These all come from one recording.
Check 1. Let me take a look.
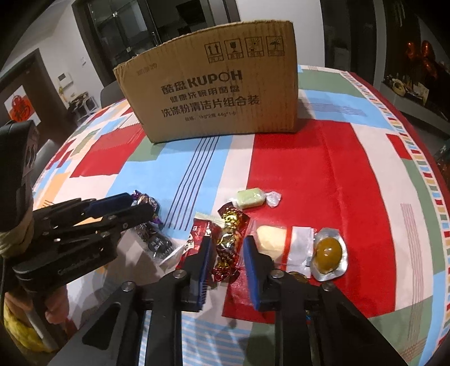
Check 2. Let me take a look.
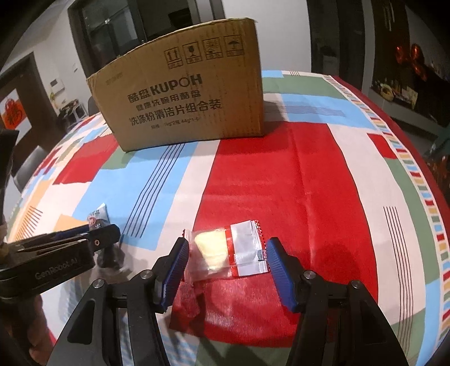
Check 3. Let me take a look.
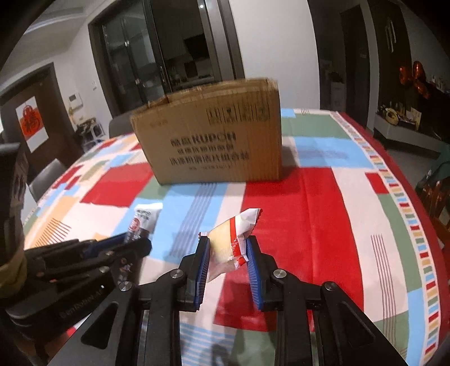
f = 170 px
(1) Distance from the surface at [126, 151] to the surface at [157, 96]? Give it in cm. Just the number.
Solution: 141.0
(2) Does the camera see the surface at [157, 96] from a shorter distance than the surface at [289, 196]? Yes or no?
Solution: no
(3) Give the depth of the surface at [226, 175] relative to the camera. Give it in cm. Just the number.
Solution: 28.1
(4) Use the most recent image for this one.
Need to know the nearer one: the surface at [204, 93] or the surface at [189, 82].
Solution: surface at [204, 93]
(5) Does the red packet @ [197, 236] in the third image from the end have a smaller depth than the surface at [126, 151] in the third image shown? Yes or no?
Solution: yes
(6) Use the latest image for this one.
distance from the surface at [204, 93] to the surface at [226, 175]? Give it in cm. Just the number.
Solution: 18.7
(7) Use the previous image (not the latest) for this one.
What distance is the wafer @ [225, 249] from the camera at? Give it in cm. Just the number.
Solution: 12.2
